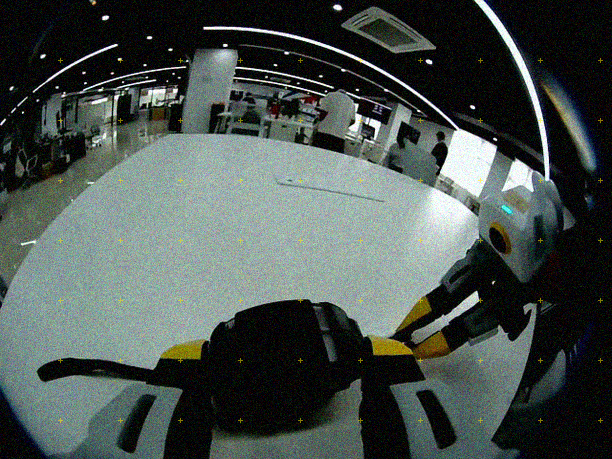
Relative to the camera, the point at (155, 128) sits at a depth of 134 in.
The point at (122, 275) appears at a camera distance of 6 in.
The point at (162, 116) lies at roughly 146 in from the camera.
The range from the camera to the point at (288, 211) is 13 in.
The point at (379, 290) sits 9 in from the camera.
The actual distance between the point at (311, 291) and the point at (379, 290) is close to 3 in.
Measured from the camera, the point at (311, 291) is 8 in away.
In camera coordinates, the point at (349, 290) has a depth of 9 in.
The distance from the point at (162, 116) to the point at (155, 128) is 29 in.
